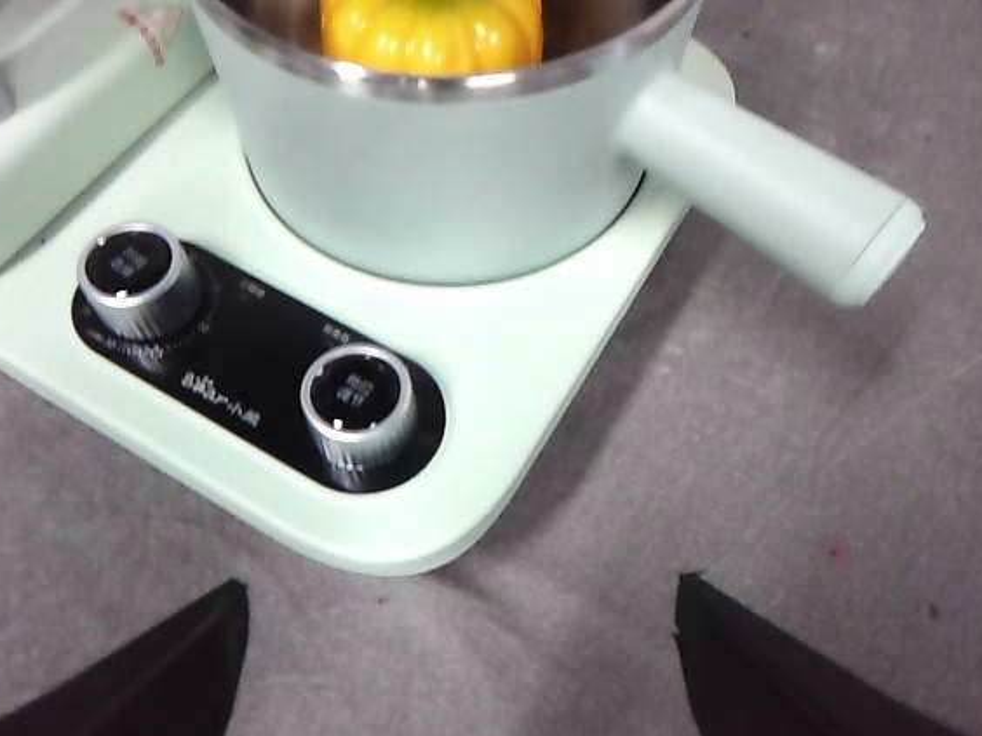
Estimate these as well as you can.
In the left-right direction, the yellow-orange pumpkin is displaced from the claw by 0.9 centimeters to the left.
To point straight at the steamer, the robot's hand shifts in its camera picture up.
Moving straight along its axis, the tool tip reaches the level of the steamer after 12.7 centimeters.
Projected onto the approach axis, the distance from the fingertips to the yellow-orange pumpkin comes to 17.9 centimeters.
